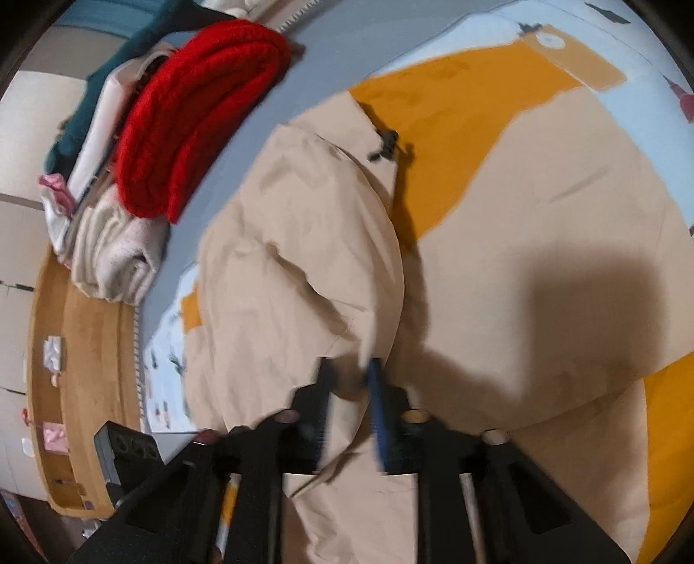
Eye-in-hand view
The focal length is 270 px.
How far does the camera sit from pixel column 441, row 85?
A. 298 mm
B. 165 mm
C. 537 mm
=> B. 165 mm
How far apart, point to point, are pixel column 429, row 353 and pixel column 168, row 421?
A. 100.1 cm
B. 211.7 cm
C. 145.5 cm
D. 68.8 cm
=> D. 68.8 cm
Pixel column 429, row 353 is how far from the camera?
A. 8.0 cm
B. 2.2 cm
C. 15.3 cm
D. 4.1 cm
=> C. 15.3 cm
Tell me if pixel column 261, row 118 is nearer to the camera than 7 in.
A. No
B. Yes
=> A. No
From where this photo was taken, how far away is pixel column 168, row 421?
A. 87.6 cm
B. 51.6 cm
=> B. 51.6 cm
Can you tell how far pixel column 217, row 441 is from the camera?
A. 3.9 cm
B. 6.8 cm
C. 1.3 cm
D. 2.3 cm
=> B. 6.8 cm
